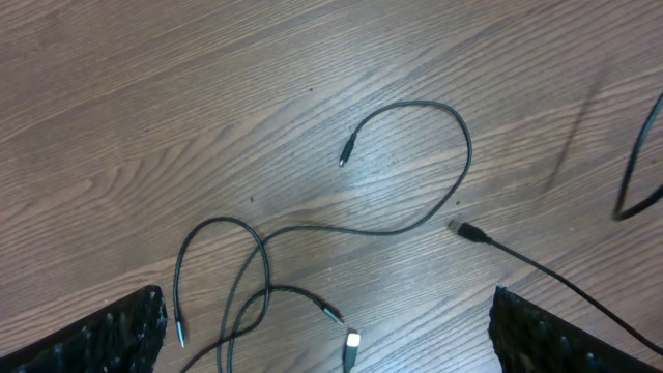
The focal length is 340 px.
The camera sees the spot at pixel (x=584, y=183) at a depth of thirty-nine centimetres.
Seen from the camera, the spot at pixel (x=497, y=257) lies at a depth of thirty-nine centimetres.
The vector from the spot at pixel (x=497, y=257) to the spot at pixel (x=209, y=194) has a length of thirty-five centimetres.
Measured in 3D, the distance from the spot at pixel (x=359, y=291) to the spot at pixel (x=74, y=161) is thirty-eight centimetres.
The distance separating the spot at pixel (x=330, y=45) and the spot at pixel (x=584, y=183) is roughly thirty-four centimetres.
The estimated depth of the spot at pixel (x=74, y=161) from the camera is forty-one centimetres.
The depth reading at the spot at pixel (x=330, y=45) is forty centimetres.
